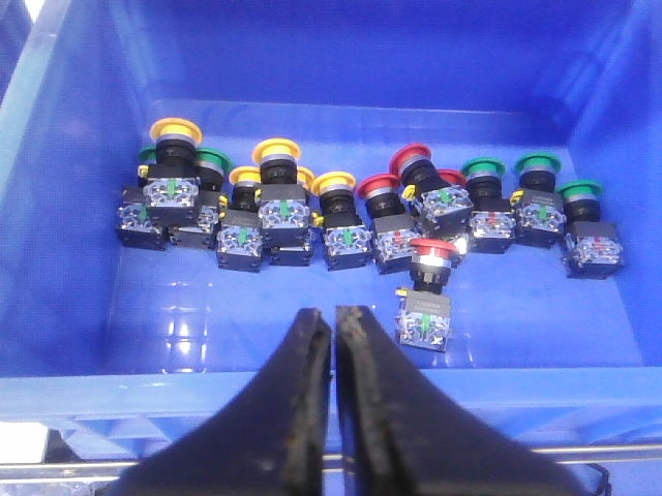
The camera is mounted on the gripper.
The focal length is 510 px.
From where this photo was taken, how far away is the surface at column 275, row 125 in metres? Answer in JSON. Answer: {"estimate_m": 0.477}
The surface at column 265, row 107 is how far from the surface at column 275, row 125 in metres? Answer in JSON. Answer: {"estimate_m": 0.023}
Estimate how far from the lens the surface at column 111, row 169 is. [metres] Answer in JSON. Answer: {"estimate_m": 0.373}
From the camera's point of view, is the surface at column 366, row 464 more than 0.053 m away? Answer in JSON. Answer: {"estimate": true}
